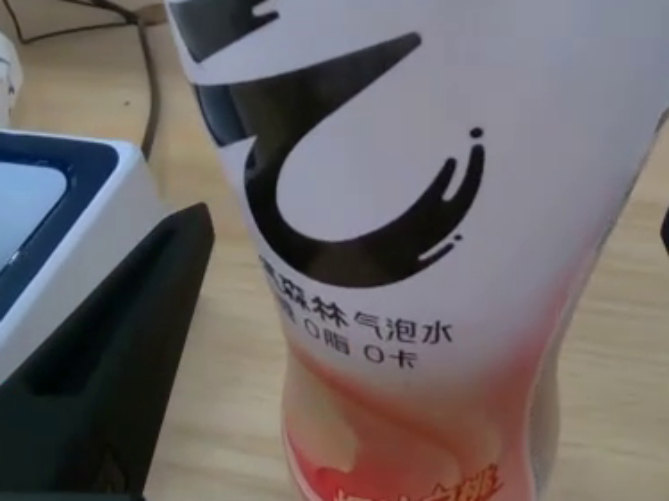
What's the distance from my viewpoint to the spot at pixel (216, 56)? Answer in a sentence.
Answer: The z-distance from the camera to the spot at pixel (216, 56) is 65mm.
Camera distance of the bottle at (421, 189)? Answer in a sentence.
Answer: The bottle at (421, 189) has a depth from the camera of 65mm.
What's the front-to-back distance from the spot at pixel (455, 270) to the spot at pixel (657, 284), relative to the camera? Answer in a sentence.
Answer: Seen from the camera, the spot at pixel (657, 284) lies further off than the spot at pixel (455, 270) by about 157mm.
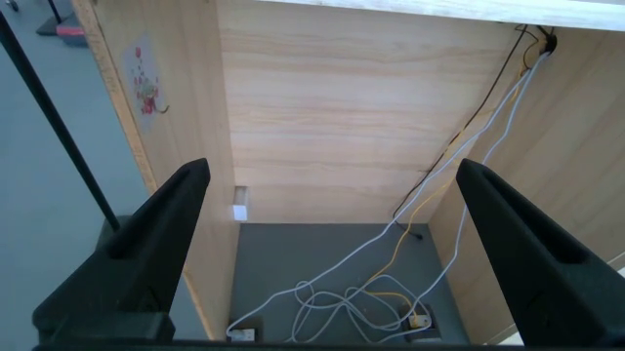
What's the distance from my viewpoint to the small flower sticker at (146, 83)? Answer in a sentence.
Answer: The z-distance from the camera to the small flower sticker at (146, 83) is 330mm.
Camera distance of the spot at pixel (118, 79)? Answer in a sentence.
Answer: The spot at pixel (118, 79) has a depth from the camera of 276mm.
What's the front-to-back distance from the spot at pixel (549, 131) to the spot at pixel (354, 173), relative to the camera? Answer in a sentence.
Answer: Seen from the camera, the spot at pixel (354, 173) lies further off than the spot at pixel (549, 131) by about 303mm.
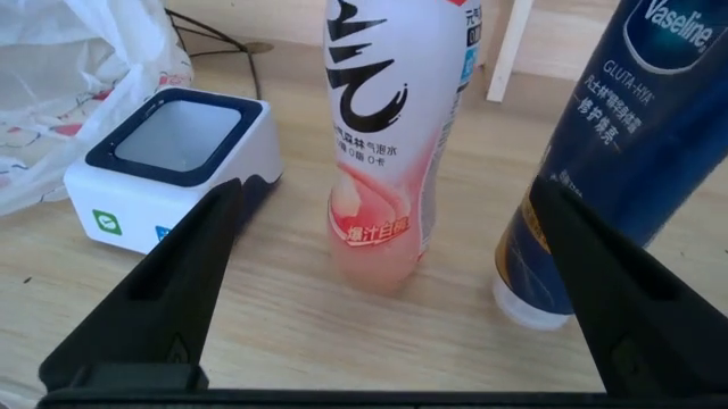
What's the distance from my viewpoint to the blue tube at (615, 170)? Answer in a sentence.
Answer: The z-distance from the camera to the blue tube at (615, 170) is 154mm.
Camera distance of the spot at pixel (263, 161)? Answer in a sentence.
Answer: The spot at pixel (263, 161) has a depth from the camera of 292mm.
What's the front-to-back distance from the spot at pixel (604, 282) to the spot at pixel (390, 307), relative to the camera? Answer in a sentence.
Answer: Seen from the camera, the spot at pixel (390, 307) lies further off than the spot at pixel (604, 282) by about 157mm.
